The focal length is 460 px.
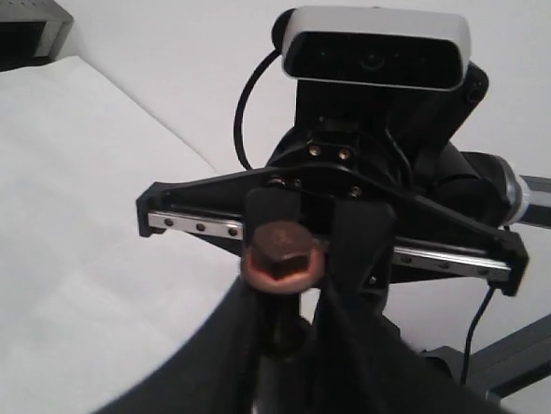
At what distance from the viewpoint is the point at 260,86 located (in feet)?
2.431

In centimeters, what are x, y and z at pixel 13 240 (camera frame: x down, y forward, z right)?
(3.4, 47.9, -26.5)

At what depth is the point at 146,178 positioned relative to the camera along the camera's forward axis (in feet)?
2.230

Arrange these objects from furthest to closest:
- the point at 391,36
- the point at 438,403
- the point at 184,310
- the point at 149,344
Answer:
the point at 184,310 > the point at 149,344 > the point at 391,36 > the point at 438,403

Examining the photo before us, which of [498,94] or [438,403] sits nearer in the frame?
[438,403]

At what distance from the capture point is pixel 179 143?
0.806 meters

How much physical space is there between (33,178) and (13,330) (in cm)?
20.2

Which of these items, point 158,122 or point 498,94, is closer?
point 498,94

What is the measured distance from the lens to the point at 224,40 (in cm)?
72.7

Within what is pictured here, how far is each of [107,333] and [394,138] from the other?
0.377 meters

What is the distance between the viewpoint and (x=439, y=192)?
0.251 m

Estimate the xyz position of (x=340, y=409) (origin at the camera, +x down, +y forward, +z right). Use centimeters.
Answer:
(3.5, 8.2, 1.1)

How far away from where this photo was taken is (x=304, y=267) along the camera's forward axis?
9.9 cm

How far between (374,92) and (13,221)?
0.446 m

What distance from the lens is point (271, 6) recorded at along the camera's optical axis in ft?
2.245

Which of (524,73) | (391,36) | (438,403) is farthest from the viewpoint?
(524,73)

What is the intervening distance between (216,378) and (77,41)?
0.861m

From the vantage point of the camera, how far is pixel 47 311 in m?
0.448

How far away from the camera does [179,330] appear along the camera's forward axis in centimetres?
52.5

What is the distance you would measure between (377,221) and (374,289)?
0.081 feet

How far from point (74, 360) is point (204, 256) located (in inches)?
9.14

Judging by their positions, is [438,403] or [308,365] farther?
[308,365]

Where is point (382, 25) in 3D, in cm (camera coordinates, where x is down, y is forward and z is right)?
(-6.1, 15.2, 3.6)
